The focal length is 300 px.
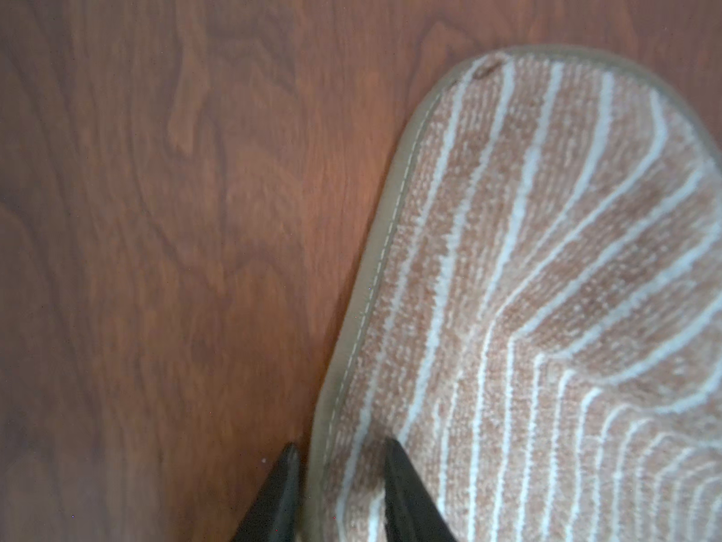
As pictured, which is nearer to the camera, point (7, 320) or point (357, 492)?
point (7, 320)

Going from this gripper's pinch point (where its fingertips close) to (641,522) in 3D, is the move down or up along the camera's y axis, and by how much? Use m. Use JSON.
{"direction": "down", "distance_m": 0.032}

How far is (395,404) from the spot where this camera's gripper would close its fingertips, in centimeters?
2.0

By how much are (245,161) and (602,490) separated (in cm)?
15.8

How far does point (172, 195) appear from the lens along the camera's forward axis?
0.082 meters

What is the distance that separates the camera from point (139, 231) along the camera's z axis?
7.9 cm

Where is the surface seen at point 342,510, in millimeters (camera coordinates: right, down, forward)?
(-6, 70, 93)

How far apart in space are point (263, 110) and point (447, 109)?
61 mm

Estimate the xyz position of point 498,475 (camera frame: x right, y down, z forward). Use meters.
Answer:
(0.046, 0.064, 0.103)

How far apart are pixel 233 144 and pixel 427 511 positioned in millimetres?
99

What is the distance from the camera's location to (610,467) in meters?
0.109

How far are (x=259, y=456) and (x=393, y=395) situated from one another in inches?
1.76

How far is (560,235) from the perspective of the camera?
0.304 ft

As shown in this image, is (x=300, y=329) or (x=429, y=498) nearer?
(x=429, y=498)

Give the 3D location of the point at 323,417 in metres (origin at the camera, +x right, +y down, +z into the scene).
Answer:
(-0.012, 0.043, 0.094)

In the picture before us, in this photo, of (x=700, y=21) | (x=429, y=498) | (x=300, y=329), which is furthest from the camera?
(x=700, y=21)

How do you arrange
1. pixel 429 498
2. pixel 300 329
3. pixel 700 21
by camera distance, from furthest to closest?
pixel 700 21, pixel 300 329, pixel 429 498

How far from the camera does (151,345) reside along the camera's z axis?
81mm

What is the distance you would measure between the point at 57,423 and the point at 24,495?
0.69 inches

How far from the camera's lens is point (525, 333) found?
0.325 feet

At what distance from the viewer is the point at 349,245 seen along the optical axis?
0.098 m

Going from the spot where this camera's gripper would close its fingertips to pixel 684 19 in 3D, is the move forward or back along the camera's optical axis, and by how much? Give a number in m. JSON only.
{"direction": "forward", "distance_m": 0.050}

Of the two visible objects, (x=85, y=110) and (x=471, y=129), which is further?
(x=471, y=129)

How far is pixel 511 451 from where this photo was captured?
0.339 feet

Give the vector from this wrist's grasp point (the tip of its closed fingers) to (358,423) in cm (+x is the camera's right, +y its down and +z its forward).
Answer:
(0.4, -0.6, 0.2)

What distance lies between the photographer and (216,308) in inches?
3.38
